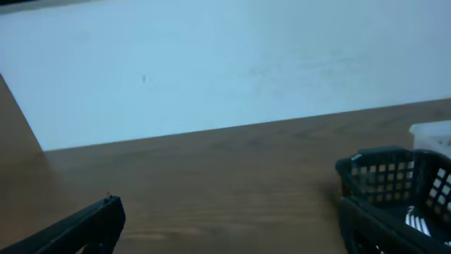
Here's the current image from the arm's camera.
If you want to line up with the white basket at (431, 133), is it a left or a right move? right
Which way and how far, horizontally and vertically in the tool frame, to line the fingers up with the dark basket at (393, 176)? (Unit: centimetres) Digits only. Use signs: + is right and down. 21.6, 11.4
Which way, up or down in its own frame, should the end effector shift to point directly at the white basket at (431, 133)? down
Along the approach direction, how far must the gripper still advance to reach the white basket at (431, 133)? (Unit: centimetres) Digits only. 23.0
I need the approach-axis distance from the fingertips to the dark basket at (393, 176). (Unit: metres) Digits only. 0.165
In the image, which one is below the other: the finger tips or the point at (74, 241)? the point at (74, 241)
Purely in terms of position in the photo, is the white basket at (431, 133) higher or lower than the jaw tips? higher
